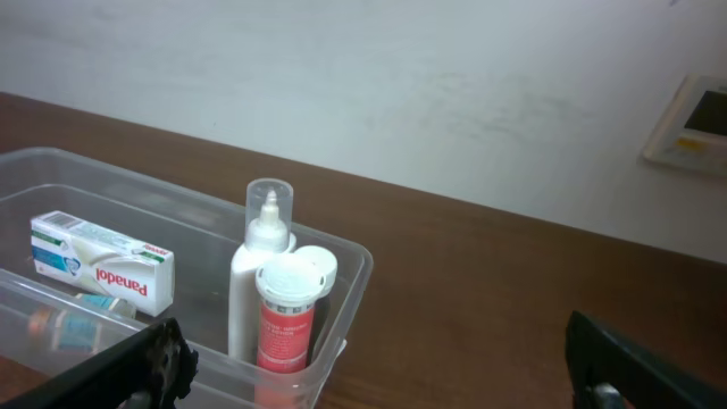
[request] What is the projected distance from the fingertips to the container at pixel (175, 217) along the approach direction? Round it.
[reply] 20 centimetres.
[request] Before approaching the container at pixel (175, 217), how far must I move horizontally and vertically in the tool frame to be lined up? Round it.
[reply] Left by 15 centimetres and down by 7 centimetres.
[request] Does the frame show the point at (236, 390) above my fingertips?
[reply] No.
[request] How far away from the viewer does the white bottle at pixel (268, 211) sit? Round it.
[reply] 24 centimetres.
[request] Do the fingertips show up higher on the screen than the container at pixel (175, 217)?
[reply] No.
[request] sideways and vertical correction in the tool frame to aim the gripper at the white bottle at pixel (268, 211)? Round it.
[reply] Left by 6 centimetres and down by 3 centimetres.
